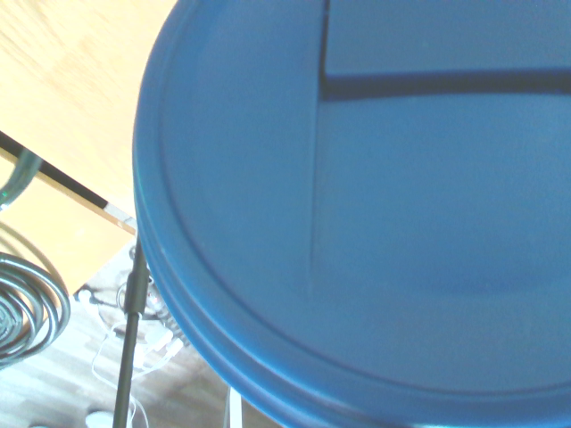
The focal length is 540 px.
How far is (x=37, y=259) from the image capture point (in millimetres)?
671

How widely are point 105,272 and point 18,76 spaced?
1.462 m

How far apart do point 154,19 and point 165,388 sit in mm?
1933

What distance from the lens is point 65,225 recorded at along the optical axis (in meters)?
0.640

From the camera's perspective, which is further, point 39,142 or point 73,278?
point 73,278

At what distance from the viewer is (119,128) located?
0.402 m

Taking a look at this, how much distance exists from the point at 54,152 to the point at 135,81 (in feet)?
0.276

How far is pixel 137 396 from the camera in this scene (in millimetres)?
2085

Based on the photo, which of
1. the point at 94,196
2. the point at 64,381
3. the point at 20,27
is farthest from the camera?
the point at 64,381

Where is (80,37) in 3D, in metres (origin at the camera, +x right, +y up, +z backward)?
(-0.134, 0.112, -0.356)

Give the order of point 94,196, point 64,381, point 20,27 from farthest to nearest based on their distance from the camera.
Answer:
point 64,381 → point 94,196 → point 20,27

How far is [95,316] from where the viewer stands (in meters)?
1.867

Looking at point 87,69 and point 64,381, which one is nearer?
point 87,69

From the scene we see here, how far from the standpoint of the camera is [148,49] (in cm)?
36.8

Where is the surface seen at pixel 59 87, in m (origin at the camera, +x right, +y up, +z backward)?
(-0.156, 0.083, -0.375)

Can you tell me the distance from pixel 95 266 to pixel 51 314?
0.087m

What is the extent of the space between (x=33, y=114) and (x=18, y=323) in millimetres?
403

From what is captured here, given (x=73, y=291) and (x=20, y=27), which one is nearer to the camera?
(x=20, y=27)

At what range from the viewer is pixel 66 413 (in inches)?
87.70

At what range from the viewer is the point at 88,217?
2.081 ft

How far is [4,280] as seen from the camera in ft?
2.108

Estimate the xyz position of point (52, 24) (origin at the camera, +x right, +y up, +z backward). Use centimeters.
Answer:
(-14.9, 11.8, -34.8)

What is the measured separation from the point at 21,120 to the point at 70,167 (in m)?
0.047
